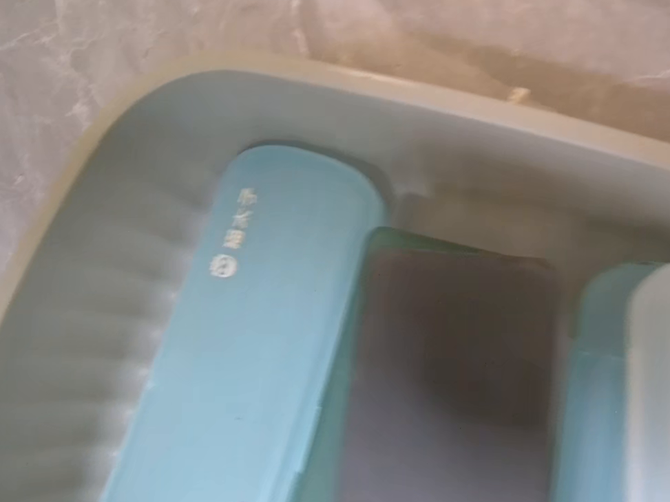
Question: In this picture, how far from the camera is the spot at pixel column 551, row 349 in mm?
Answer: 155

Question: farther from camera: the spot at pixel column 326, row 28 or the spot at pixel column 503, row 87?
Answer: spot at pixel column 326, row 28

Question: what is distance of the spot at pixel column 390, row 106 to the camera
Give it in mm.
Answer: 173

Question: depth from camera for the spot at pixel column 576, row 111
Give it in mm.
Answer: 200

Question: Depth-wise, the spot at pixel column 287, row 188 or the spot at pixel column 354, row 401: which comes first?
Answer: spot at pixel column 354, row 401

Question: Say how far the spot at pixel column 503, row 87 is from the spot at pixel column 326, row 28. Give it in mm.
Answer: 100

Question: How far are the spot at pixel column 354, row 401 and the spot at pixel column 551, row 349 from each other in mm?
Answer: 77

